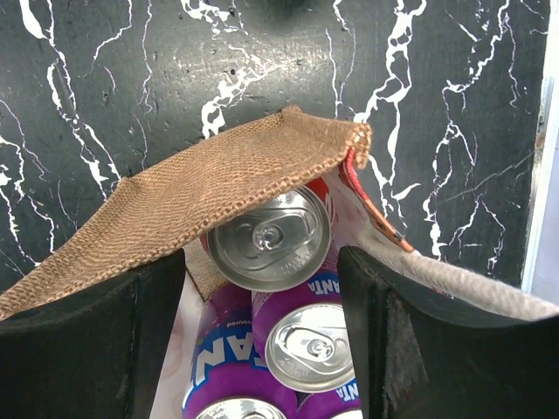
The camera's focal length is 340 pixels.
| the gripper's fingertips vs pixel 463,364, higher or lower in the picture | Higher |
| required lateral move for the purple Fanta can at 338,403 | Right |
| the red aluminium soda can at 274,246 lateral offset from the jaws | 0.006 m right |
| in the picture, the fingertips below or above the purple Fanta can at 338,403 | Above |
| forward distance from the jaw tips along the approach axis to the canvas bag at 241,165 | 0.020 m |
